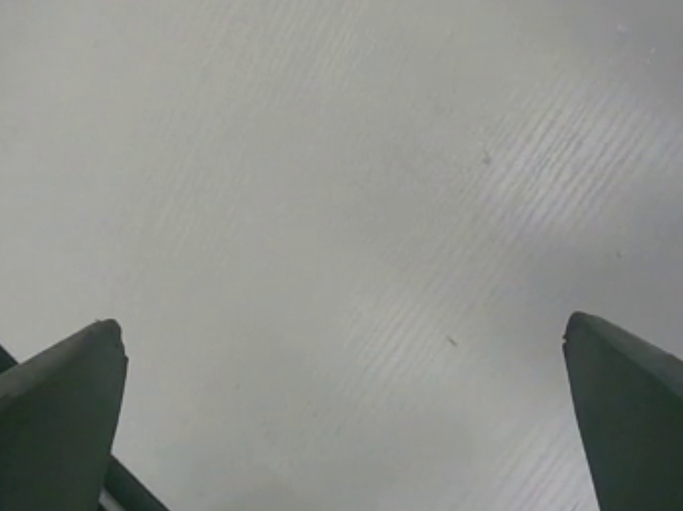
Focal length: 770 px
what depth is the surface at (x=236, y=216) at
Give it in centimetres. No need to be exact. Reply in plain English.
It's 40 centimetres away.
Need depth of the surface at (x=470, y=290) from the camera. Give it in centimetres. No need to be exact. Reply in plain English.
Approximately 35 centimetres.
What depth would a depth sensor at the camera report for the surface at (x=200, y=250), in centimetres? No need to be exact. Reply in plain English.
Somewhere near 41 centimetres.
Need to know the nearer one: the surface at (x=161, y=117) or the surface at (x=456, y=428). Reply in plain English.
I'd say the surface at (x=456, y=428).
